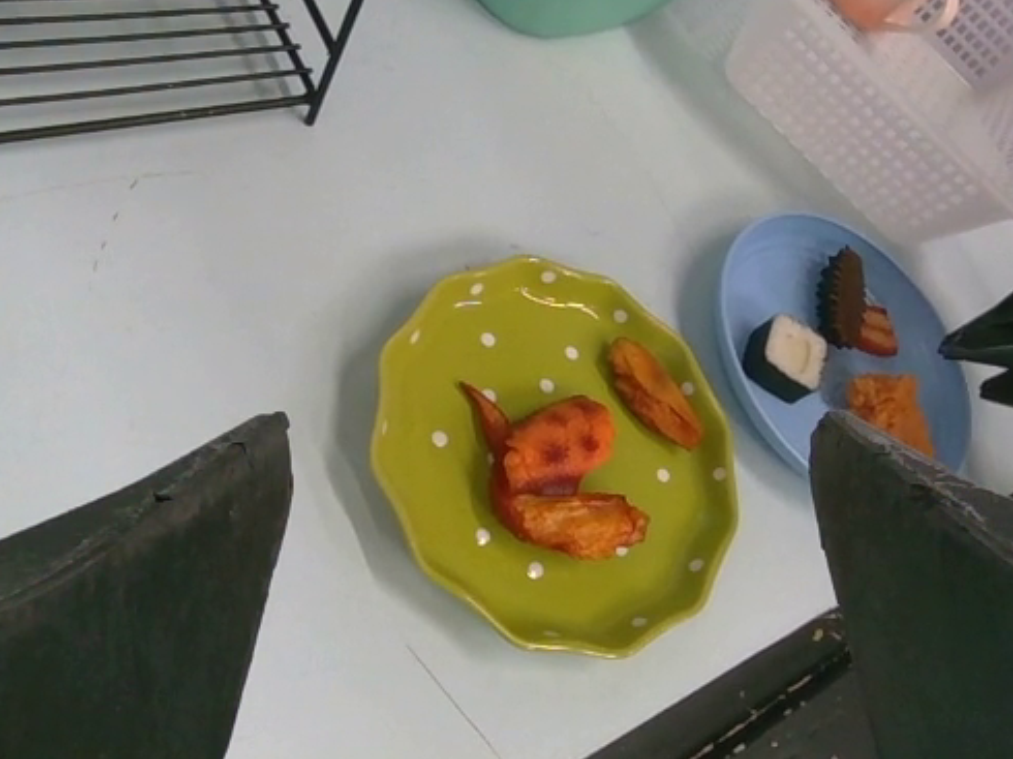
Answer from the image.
Question: With the white basket @ (840, 94) as reference, answer right or left: where is the green plate @ (511, 327) in the image?
Answer: Left

Question: If the green plate @ (511, 327) is your reference, is the white basket @ (840, 94) up or down in this image?
Answer: Up

Question: in the picture, is the white basket @ (840, 94) down or up relative to the blue plate @ (780, 253)?
Answer: Up

